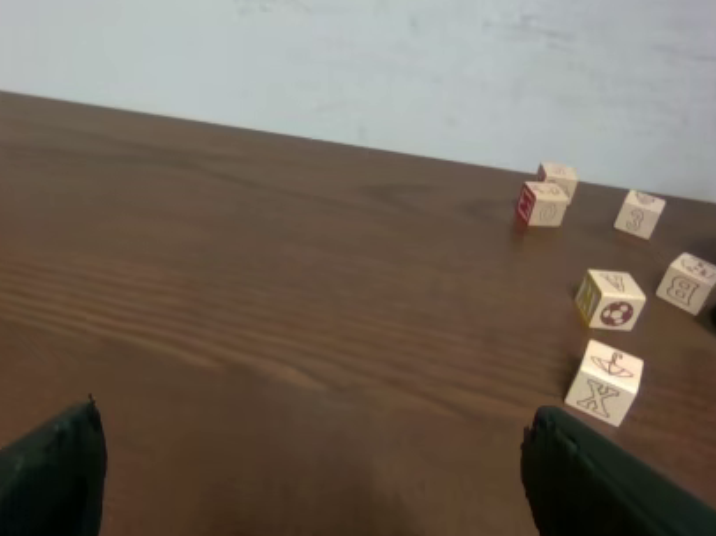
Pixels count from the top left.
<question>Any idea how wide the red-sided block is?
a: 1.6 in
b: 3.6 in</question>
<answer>a</answer>
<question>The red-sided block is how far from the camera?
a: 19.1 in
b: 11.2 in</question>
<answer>a</answer>
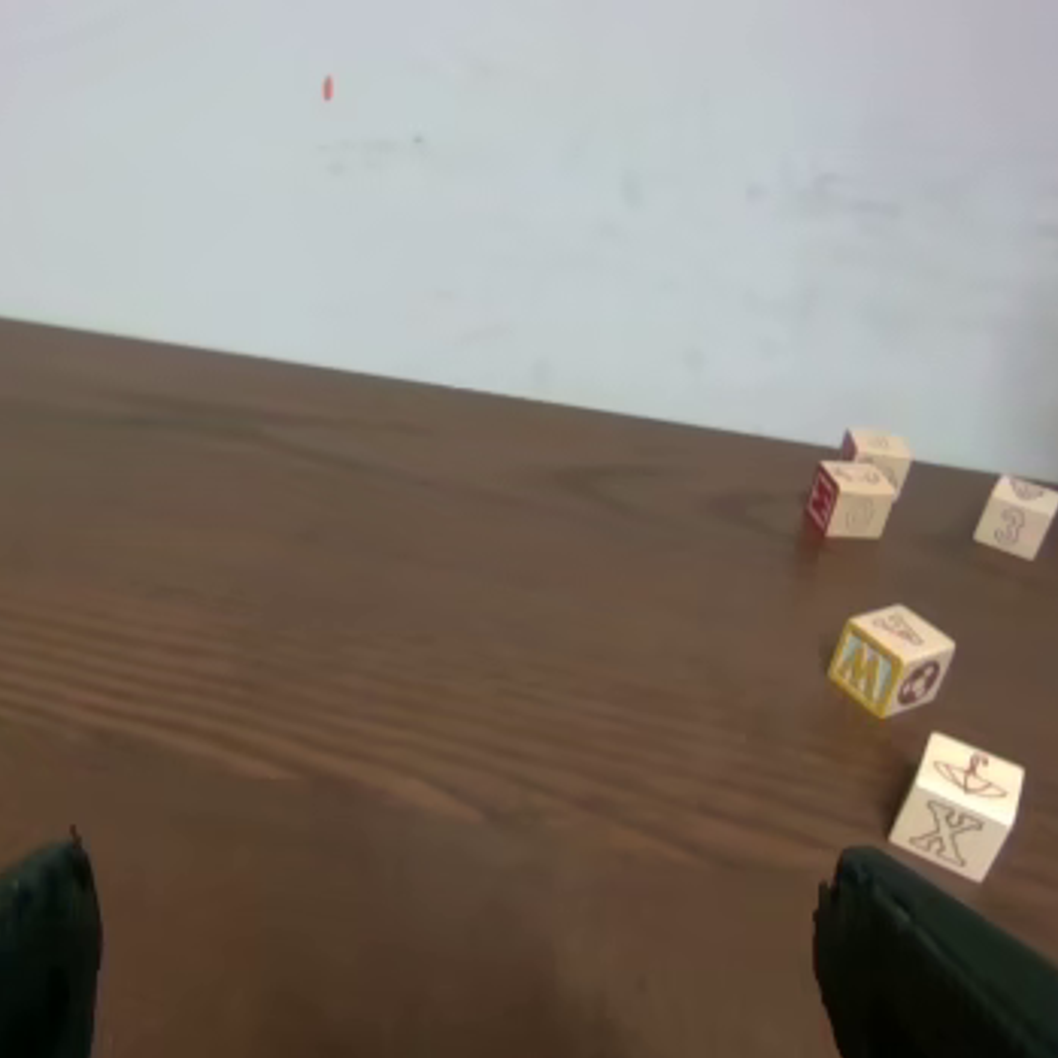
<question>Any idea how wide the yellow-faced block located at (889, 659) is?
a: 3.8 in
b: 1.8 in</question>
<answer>b</answer>
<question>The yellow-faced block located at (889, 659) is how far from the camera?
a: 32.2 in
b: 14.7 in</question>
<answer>b</answer>
